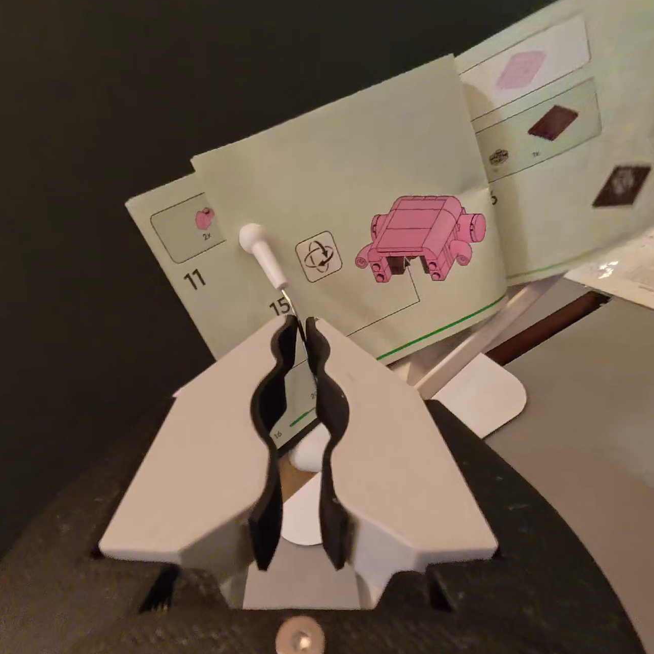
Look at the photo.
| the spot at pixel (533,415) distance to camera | 32.1 cm |
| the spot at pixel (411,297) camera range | 17.9 cm |
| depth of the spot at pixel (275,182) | 15.1 cm |
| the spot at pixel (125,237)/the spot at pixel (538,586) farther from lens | The spot at pixel (125,237) |
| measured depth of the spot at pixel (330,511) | 7.4 cm |
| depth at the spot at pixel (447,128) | 18.1 cm |
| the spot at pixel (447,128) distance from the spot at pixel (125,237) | 13.5 cm |
